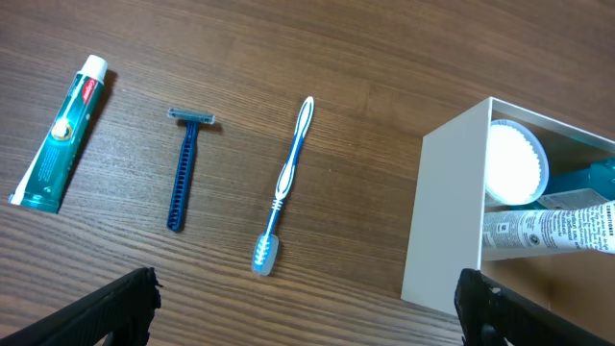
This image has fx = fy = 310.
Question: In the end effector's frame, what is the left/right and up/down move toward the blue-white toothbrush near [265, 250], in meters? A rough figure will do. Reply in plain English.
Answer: The sideways and vertical offset from the gripper's axis to the blue-white toothbrush near [265, 250] is 0.04 m left and 0.11 m down.

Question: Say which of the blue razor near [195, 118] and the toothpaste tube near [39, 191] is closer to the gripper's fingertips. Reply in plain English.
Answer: Of the blue razor near [195, 118] and the toothpaste tube near [39, 191], the one the claw is nearest to is the blue razor.

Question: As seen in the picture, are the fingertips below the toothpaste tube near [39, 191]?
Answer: Yes.

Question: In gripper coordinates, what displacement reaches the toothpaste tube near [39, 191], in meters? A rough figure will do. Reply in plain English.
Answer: Measured from the fingertips in the tool frame, the toothpaste tube near [39, 191] lies 0.22 m left, 0.06 m down and 0.16 m forward.

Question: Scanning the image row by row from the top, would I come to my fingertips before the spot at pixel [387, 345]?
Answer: Yes.

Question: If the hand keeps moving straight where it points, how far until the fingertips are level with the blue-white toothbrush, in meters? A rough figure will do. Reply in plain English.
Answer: Moving straight along its axis, the tool tip reaches the level of the blue-white toothbrush after 0.15 m.

